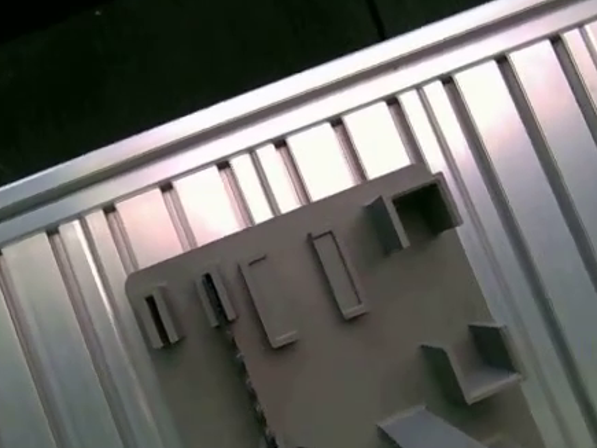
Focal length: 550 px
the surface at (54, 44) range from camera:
113.9 cm
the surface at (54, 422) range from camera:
32.1 cm
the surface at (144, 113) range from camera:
113.4 cm
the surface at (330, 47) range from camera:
119.2 cm
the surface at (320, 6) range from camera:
120.5 cm
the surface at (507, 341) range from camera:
31.0 cm
